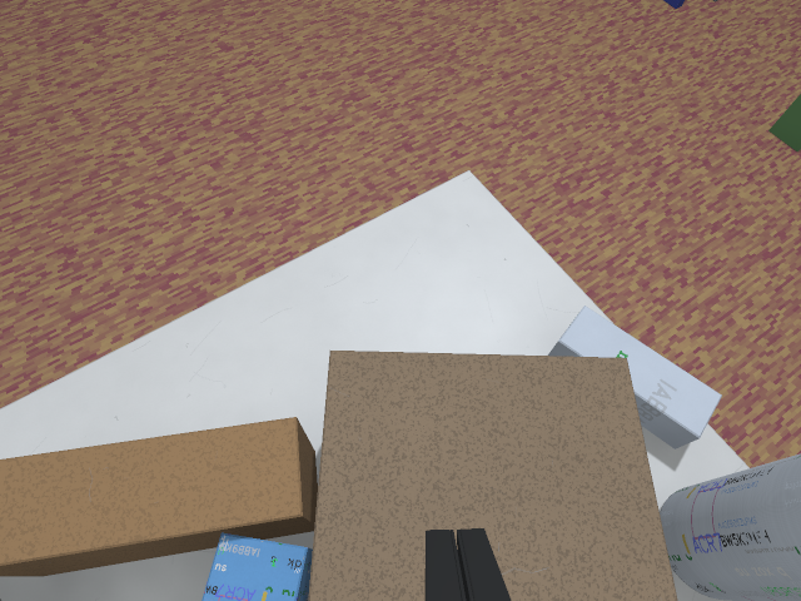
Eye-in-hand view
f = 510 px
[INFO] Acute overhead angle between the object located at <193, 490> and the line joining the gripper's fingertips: 7°
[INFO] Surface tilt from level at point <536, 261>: 0°
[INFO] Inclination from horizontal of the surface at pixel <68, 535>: 0°
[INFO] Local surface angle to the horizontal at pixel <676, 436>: 90°
